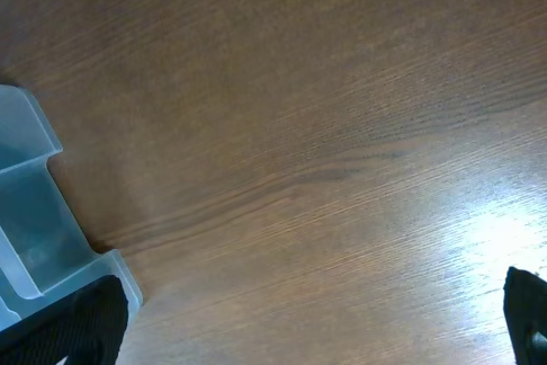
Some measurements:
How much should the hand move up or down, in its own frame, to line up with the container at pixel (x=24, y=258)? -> Down by 10.1 cm.
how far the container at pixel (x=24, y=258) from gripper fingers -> 26.2 cm.
